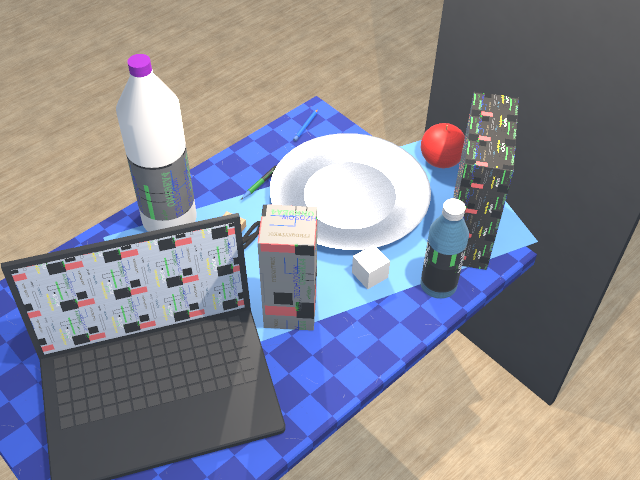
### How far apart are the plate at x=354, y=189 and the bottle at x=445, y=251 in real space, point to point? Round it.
0.3 meters.

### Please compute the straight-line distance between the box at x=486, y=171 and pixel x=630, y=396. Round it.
1.3 meters.

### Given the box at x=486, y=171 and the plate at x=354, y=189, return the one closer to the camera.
The box.

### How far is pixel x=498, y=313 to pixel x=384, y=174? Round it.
0.8 meters.

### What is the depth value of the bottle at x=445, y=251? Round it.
1.1 meters.

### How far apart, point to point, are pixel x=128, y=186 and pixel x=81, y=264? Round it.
1.6 meters.

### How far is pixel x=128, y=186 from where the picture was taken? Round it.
2.6 meters.

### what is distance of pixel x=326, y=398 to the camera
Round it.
1.1 meters.

